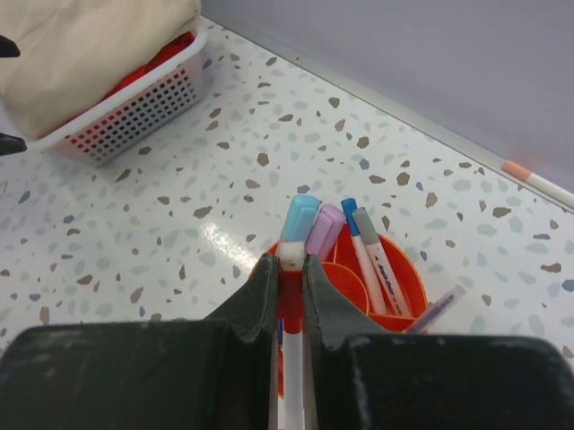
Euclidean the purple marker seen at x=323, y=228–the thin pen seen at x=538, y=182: 29 cm
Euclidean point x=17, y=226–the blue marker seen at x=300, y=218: 43 cm
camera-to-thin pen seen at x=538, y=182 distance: 40 cm
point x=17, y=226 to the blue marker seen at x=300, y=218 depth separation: 19 cm
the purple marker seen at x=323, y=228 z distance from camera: 28 cm
